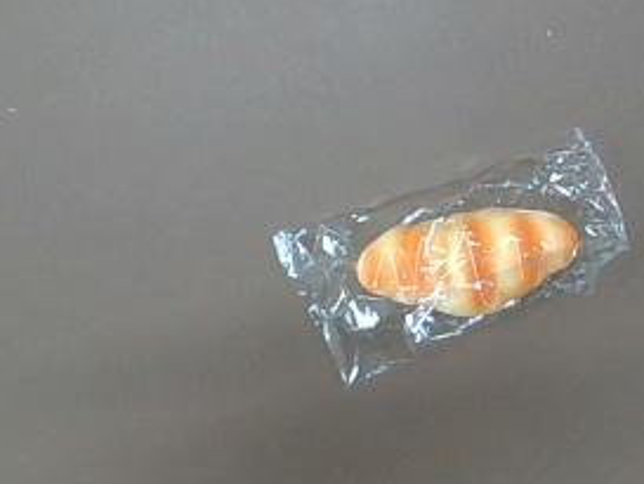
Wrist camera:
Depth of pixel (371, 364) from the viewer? 59.1 centimeters from the camera.
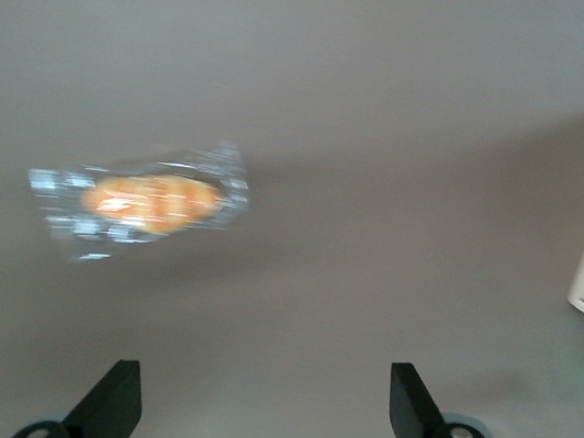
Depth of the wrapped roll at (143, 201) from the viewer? 46.6 centimeters from the camera.
